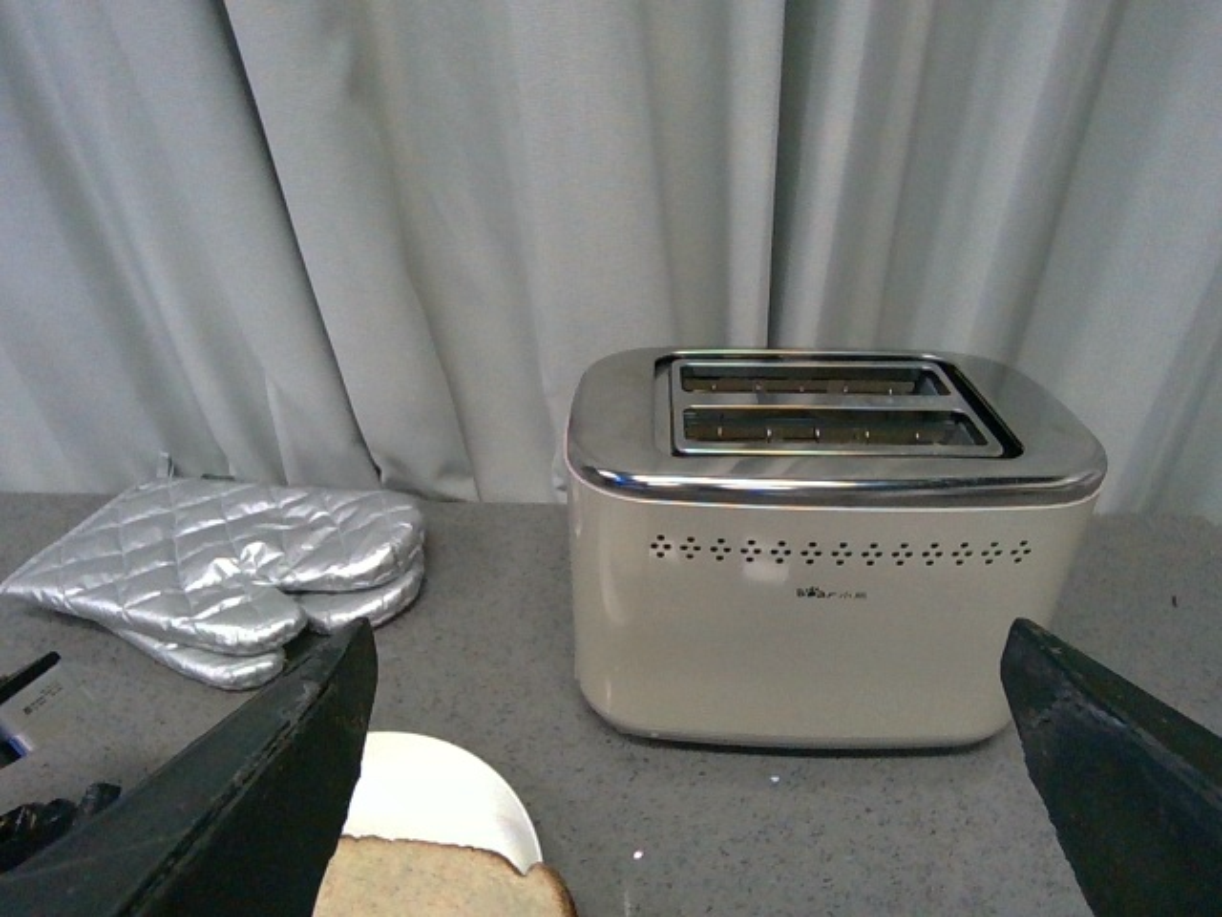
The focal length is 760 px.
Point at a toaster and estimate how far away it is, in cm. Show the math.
Position in the image: (812, 535)
Edges: (572, 545), (1074, 553)
Size in the image = √((1074 - 572)² + (553 - 545)²) = 502 px
Real size ≈ 23.0 cm
Distance from the camera = focal length · real size / size in the image = 760 · 23.0 / 502 = 34.8 cm
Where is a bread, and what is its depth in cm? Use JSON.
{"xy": [375, 877], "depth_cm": 34.2}
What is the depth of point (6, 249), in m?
0.539
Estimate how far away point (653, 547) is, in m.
0.344
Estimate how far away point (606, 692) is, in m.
0.405
